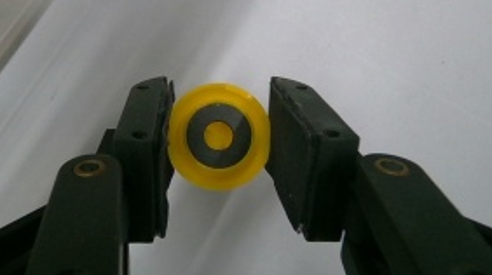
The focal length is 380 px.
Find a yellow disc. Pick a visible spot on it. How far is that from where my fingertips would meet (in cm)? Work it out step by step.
Where the fingertips would meet: pixel (227, 116), depth ≈ 11.2 cm
Yellow disc: pixel (215, 94), depth ≈ 9.5 cm
Forward = object depth - fingertip depth = 9.5 - 11.2 = -1.7 cm
Right of the fingertips ≈ -0.4 cm
Down from the fingertips ≈ -0.6 cm
Distance = √(forward² + right² + down²) = √((-1.7)² + (-0.4)² + (-0.6)²) = 1.8 cm
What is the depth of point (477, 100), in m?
0.138
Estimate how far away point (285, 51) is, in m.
0.141
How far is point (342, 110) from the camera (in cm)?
13.7
